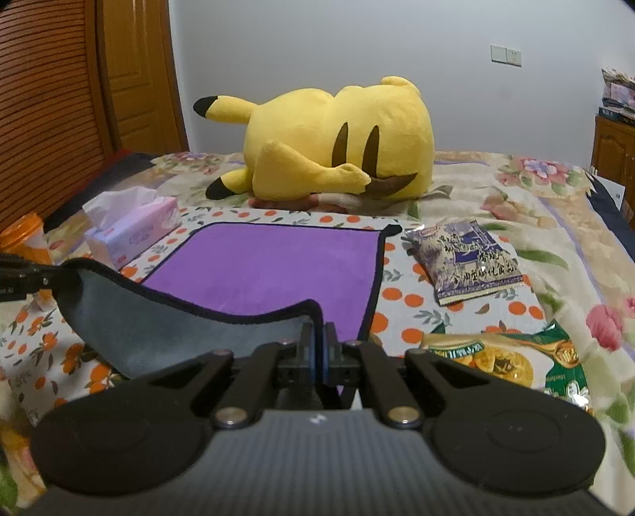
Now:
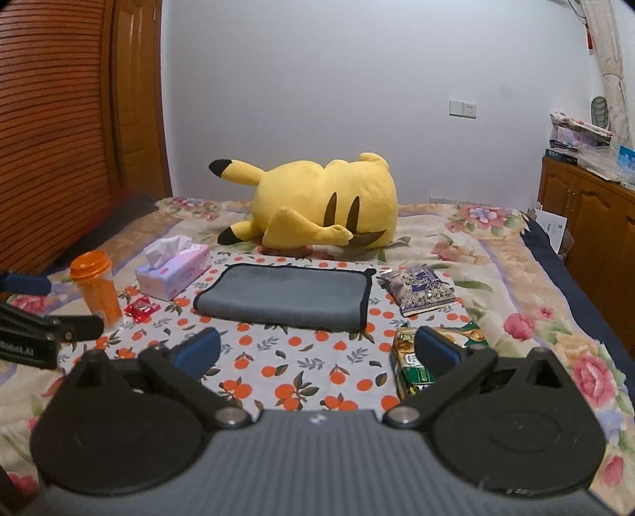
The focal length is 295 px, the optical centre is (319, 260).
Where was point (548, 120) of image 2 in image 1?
[600, 76]
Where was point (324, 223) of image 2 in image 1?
[332, 163]
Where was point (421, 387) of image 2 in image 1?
hidden
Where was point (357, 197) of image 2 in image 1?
[376, 127]
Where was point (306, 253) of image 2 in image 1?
[308, 205]
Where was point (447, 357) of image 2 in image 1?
on the gripper
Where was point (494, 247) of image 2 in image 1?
[558, 208]
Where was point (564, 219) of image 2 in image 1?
[622, 188]
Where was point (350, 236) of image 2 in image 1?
[367, 180]
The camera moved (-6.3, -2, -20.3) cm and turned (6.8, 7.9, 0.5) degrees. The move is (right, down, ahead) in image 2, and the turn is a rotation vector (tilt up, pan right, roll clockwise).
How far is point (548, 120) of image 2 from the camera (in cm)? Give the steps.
Same point in image 1: (600, 76)
Lens distortion: too large to triangulate
Estimated depth ≈ 127.9 cm
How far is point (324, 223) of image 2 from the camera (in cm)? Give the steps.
Same point in image 1: (332, 163)
Lens distortion: small
Corrected for the turn = (332, 163) rotated by (-6.8, -7.9, -0.5) degrees = (291, 200)
Disparity in x = 291 - 324 = -33 px
Pixels from centre = 291 - 319 = -28 px
Depth = (focal length · move right - pixels from centre · move ahead) / disparity = (295 · (-6.3) - (-28) · (-20.3)) / (-33) = (-1858.5 - 568.4) / (-33) = -2426.9 / (-33) = 73.5 cm
